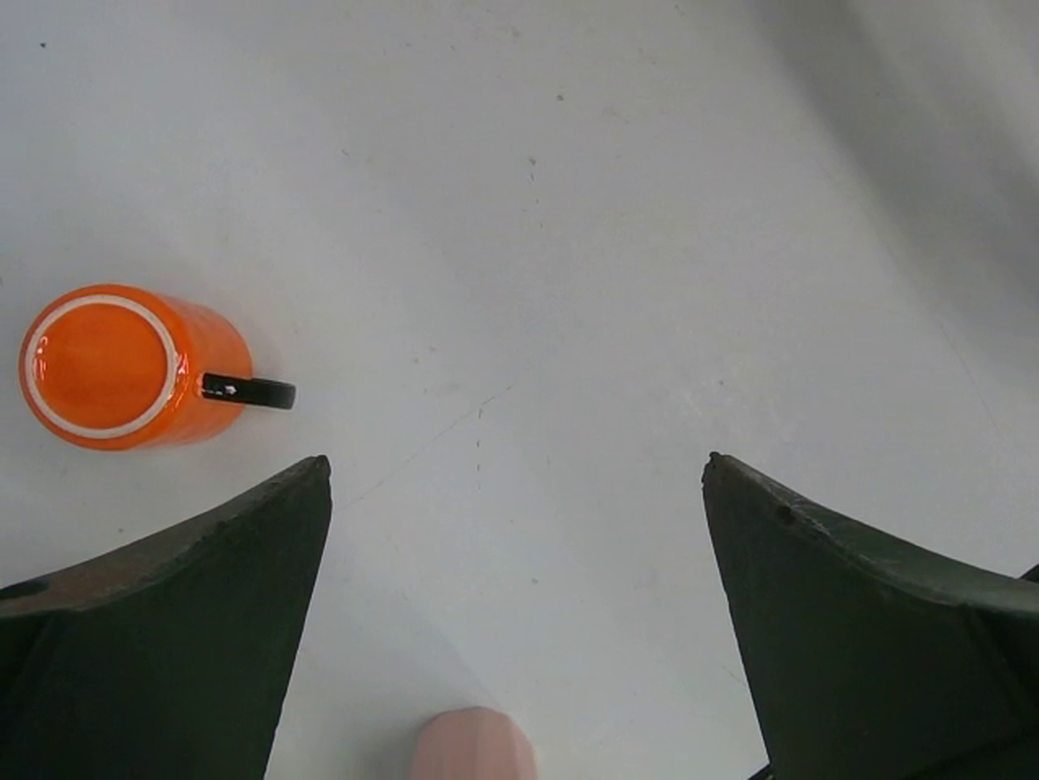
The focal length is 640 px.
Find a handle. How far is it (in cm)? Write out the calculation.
Position in the image: (271, 394)
Edges: (202, 385), (294, 397)
Apparent size = sqrt((294 - 202)^2 + (397 - 385)^2) = 93 px
Actual size ≈ 5.2 cm
Distance from the camera = focal length * actual size / apparent size = 640 * 5.2 / 93 = 35.8 cm
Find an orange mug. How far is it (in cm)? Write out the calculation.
Position in the image: (127, 366)
Edges: (157, 294), (157, 444)
Apparent size = 444 - 294 = 150 px
Actual size ≈ 7.4 cm
Distance from the camera = focal length * actual size / apparent size = 640 * 7.4 / 150 = 31.6 cm
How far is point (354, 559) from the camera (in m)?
0.398
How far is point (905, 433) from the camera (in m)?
0.439
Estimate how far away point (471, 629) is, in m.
0.405
